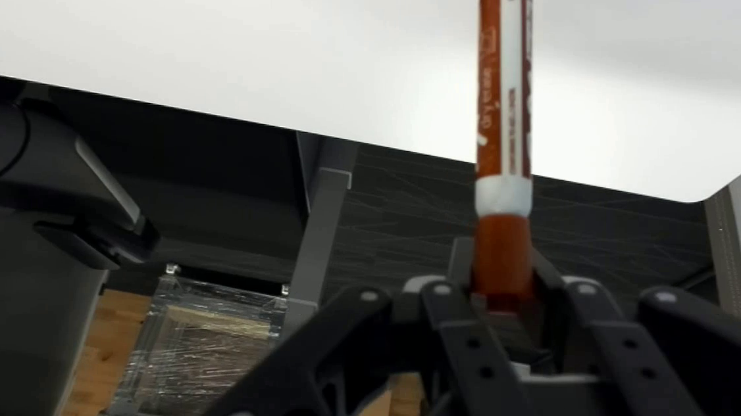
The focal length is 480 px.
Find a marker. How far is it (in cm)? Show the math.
Position in the image: (505, 83)
Opposite edges: (476, 144), (530, 145)
Apparent span = √((530 − 476)² + (145 − 144)²) = 54 px
True span ≈ 1.7 cm
Depth = focal length × true span / apparent span = 480 × 1.7 / 54 = 15.1 cm
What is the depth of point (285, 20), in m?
0.37
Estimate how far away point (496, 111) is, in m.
0.15
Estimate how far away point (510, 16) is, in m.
0.16
